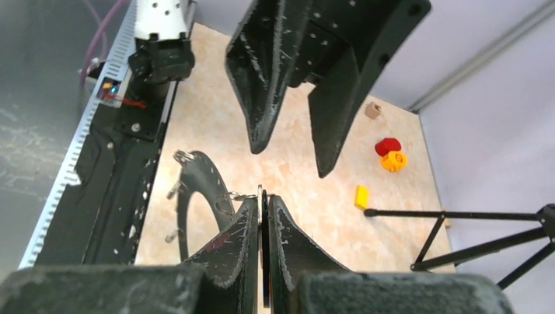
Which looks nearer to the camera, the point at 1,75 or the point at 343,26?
the point at 343,26

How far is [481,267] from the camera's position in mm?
771

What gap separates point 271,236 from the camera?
0.099 metres

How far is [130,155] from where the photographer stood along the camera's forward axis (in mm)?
544

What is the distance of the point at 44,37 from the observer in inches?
22.37

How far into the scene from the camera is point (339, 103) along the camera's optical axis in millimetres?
214

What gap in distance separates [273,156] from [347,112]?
1.594ft

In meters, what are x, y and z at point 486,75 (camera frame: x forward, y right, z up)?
(0.886, 0.554, 0.217)

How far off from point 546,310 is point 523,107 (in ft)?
1.436

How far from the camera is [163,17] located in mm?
471

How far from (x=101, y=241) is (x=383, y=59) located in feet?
1.457

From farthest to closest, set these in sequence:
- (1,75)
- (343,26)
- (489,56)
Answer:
(489,56), (1,75), (343,26)

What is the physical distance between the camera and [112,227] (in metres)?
0.483

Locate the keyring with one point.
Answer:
[213,182]

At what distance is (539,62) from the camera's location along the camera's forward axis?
776 millimetres

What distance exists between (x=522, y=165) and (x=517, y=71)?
23.9cm

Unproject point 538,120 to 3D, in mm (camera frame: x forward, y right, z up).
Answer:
(747, 582, 81)

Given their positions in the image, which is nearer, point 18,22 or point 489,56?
point 18,22
